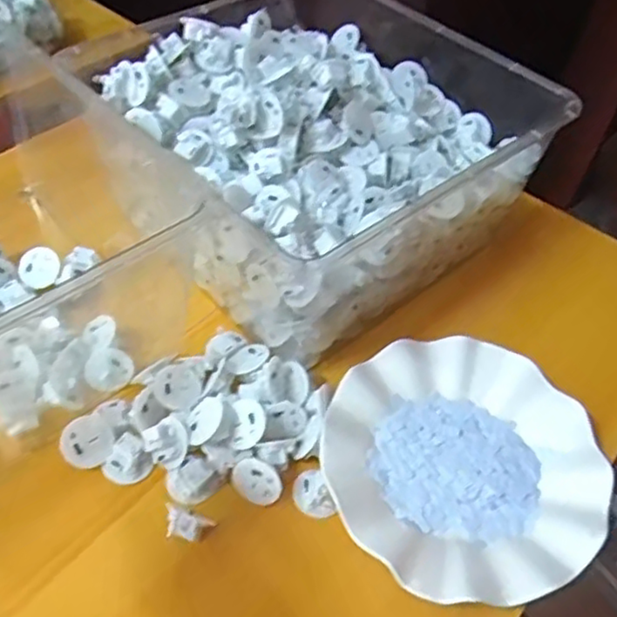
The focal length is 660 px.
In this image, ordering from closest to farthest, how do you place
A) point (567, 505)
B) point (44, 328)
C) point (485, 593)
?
1. point (485, 593)
2. point (567, 505)
3. point (44, 328)

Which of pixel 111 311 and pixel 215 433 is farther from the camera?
pixel 111 311

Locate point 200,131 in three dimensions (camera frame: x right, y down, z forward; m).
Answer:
(-0.085, -0.140, 0.521)

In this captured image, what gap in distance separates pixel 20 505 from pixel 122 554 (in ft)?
0.237

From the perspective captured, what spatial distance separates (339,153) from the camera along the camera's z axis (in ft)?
1.804

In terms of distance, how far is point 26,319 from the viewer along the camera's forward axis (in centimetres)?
48.9

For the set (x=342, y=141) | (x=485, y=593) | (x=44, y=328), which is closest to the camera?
(x=485, y=593)

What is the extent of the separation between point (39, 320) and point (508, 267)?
1.420 ft

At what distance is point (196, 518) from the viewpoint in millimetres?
397

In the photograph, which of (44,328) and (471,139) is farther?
(471,139)

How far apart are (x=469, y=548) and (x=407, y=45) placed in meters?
0.455

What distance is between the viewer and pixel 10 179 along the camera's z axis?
2.024ft

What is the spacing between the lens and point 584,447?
1.465ft

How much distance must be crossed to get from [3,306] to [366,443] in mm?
290

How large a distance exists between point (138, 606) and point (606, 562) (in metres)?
0.750

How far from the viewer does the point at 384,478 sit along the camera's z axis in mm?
436

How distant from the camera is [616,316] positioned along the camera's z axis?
0.587 meters

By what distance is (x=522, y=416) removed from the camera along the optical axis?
1.557 ft

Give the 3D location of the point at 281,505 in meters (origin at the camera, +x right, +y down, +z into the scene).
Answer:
(-0.017, 0.125, 0.424)

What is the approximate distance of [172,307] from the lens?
0.501 m

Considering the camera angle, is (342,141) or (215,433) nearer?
(215,433)

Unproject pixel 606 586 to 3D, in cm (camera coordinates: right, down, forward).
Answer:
(39.2, 36.4, 87.5)

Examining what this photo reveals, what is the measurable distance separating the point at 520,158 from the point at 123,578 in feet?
1.376
